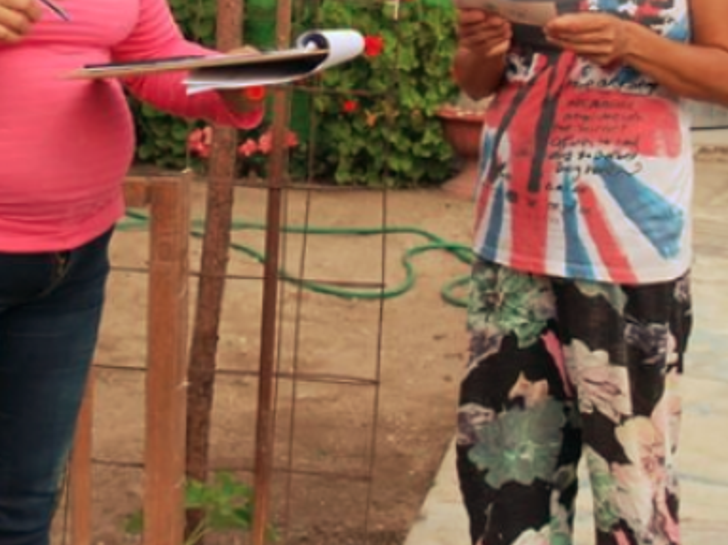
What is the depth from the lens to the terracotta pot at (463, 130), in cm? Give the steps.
Edge pixels: (460, 108), (460, 160)
True span parallel to the image plane ≈ 22.8 cm
Apparent span = 160 - 108 = 52 px
Focal length ≈ 1920 px
Depth = focal length × true span / apparent span = 1920 × 22.8 / 52 = 841.8 cm
